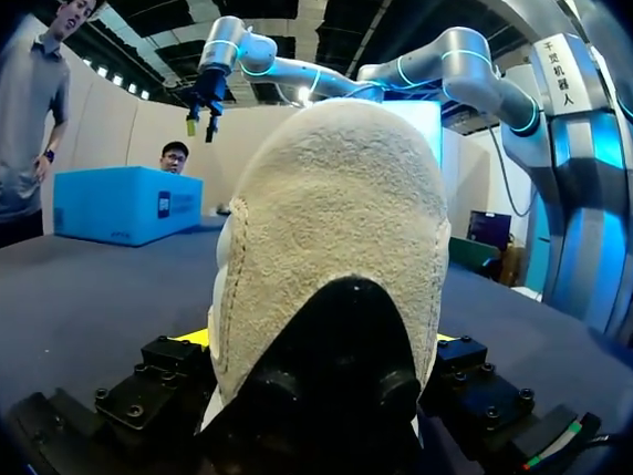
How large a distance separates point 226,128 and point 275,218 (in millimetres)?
2744

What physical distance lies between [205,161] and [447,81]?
257.1 cm

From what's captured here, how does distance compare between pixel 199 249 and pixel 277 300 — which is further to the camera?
pixel 199 249

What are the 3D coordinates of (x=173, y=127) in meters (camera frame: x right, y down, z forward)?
(-1.614, -1.235, 2.067)

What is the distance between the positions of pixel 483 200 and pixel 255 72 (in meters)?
3.019

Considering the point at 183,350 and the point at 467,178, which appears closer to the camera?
the point at 183,350

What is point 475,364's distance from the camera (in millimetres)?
60

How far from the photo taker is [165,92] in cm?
412.1

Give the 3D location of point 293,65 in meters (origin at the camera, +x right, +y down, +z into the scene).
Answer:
(-0.068, -0.519, 0.568)

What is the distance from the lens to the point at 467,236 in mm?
2335

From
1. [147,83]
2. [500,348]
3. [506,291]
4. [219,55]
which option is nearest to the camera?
[500,348]

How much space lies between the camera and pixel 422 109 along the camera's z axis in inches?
61.88

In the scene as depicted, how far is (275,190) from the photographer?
0.059 meters

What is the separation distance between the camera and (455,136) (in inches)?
85.75

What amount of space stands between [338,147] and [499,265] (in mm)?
2638

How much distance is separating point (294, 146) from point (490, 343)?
21.5cm

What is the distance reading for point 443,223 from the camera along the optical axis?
6.5 cm

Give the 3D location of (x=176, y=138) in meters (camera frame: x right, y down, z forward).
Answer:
(-1.587, -1.118, 2.142)

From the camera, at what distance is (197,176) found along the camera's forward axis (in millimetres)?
2359

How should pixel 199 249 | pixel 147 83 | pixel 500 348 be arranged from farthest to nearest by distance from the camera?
pixel 147 83 > pixel 199 249 > pixel 500 348

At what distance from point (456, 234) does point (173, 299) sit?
280.7 cm

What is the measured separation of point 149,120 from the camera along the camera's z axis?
1798 millimetres

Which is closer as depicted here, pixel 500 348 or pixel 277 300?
pixel 277 300
